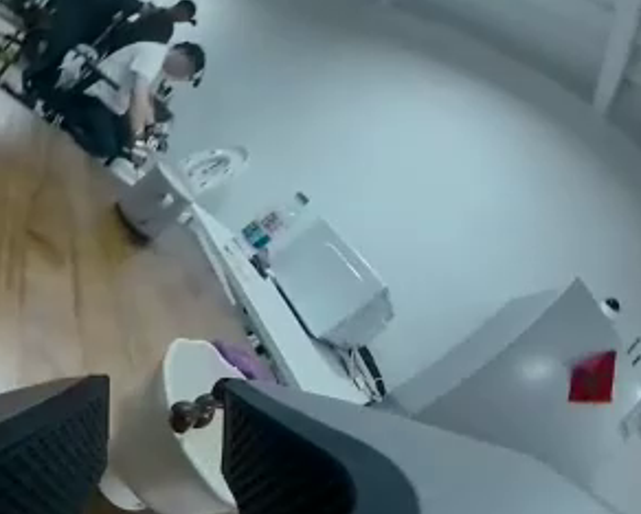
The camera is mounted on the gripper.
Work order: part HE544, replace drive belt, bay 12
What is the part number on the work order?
The part number is HE544.
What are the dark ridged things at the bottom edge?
They are the gripper's fingers.
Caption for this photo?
A tilted gripper-camera view of a pale room with a wooden-looking floor, a white table and people in the background.
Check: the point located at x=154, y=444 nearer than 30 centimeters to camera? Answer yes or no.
Yes.
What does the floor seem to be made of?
Wood or wood-look flooring
